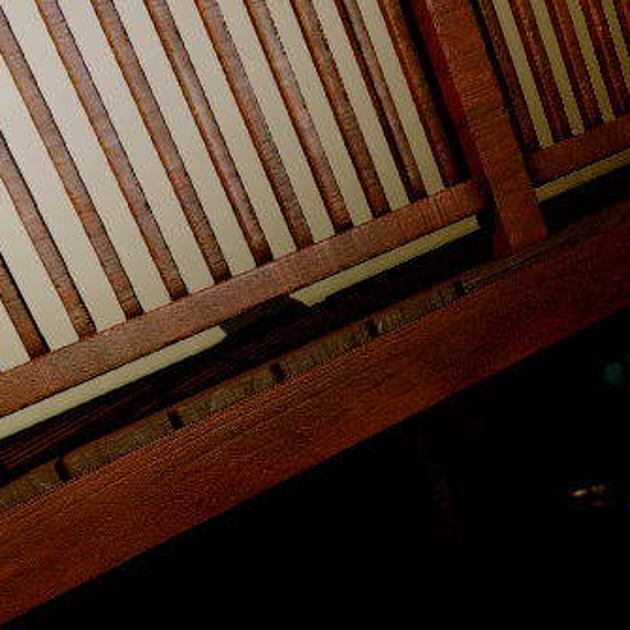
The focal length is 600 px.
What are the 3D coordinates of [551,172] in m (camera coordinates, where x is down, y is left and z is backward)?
(-0.29, -0.50, -1.32)

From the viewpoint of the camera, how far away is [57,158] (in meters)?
1.06

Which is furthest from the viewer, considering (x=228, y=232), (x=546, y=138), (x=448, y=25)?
(x=546, y=138)

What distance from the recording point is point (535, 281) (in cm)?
128

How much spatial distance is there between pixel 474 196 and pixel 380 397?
17.9 inches

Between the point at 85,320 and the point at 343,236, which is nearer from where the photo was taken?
the point at 85,320

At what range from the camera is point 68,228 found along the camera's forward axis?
2.43 meters

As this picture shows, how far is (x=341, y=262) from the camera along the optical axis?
3.85ft

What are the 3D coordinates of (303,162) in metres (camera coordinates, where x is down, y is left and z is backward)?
(-0.64, 0.05, -2.72)

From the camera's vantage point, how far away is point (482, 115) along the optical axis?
4.15ft

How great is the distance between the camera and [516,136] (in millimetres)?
1350

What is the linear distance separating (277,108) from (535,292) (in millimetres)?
1758

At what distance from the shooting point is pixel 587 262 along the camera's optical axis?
4.32ft

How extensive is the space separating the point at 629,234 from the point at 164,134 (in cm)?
99

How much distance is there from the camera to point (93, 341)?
40.7 inches

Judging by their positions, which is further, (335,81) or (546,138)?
(546,138)

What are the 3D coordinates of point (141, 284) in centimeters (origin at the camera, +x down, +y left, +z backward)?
(-11, 71, -249)

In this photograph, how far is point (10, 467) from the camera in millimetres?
1240

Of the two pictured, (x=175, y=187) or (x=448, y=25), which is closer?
(x=175, y=187)

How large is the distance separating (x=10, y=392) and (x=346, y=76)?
2.24 m

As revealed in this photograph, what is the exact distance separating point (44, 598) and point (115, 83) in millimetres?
2099

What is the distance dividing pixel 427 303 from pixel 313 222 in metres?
1.57

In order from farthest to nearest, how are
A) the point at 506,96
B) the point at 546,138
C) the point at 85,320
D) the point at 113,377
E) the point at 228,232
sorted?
the point at 546,138 > the point at 228,232 > the point at 113,377 > the point at 506,96 > the point at 85,320
